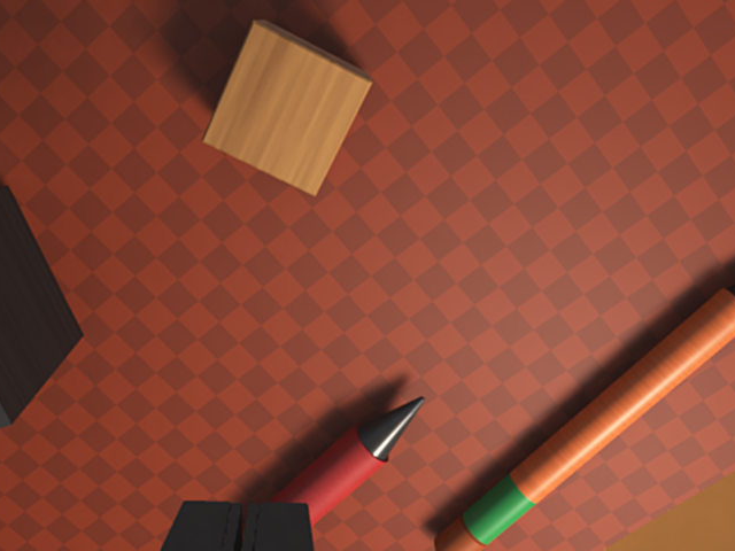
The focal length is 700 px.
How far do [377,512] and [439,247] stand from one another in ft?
0.280

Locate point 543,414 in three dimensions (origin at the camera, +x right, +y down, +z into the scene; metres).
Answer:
(0.050, 0.040, 0.204)

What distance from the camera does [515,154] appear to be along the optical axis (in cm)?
17.8

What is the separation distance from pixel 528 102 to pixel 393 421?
0.294ft

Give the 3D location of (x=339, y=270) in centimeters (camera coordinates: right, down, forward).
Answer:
(-0.8, -0.1, 18.7)

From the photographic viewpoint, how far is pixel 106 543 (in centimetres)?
21.4

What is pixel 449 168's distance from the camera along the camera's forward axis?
178mm

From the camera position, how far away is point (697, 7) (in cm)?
16.8

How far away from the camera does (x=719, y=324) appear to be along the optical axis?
7.27 inches

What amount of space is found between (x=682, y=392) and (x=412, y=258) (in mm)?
86

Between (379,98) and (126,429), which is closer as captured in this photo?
(379,98)

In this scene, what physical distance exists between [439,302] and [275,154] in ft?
0.217

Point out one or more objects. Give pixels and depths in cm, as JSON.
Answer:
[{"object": "marker", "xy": [348, 462], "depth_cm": 19.2}, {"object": "cube", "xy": [286, 107], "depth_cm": 14.5}, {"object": "pen", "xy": [617, 406], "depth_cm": 19.2}]

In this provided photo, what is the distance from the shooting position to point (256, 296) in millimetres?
188

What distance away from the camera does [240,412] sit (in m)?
0.200

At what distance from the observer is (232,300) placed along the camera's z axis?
18.8cm
